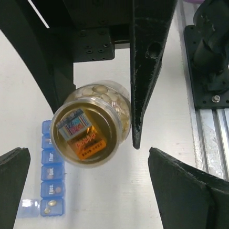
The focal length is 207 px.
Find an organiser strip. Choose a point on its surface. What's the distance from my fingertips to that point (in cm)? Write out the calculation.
Where the fingertips would meet: pixel (87, 153), depth ≈ 14.9 cm
Organiser strip: pixel (52, 170), depth ≈ 35.9 cm
Ahead = object depth − fingertip depth = 35.9 − 14.9 = 21.0 cm
Right of the fingertips ≈ -6.0 cm
Down from the fingertips ≈ 5.7 cm
Straight-line distance = √(ahead² + right² + down²) = √(21.0² + (-6.0)² + 5.7²) = 22.6 cm
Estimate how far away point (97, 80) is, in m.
0.435
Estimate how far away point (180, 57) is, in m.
0.427
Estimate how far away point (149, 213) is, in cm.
33.3
